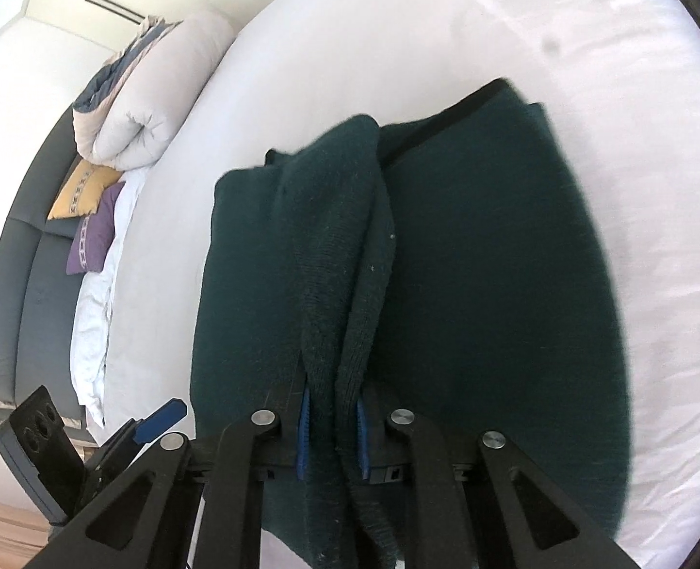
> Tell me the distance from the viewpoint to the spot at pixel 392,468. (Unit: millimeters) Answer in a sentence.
The spot at pixel 392,468 lies at roughly 62 millimetres from the camera.
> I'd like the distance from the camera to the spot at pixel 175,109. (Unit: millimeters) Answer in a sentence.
The spot at pixel 175,109 is at a depth of 688 millimetres.
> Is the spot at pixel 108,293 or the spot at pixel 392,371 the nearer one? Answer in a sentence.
Depth-wise, of the spot at pixel 108,293 and the spot at pixel 392,371, the nearer is the spot at pixel 392,371.
